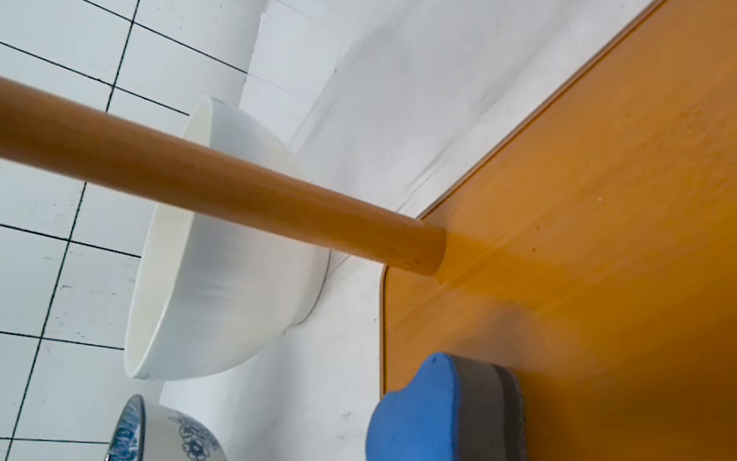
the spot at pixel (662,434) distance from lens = 8.9 centimetres
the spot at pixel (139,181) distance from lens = 14.2 centimetres
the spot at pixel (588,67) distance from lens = 13.9 centimetres
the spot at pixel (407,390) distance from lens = 13.5 centimetres
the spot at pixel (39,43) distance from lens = 57.6 centimetres
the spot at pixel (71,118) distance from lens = 13.7 centimetres
